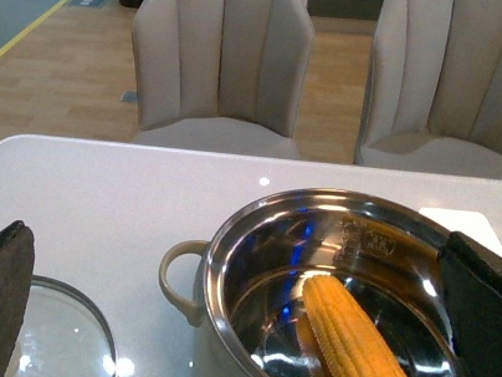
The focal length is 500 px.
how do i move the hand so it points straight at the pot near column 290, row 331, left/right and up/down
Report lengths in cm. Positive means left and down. -8.4, 31.0
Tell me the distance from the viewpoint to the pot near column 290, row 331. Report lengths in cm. 45.4
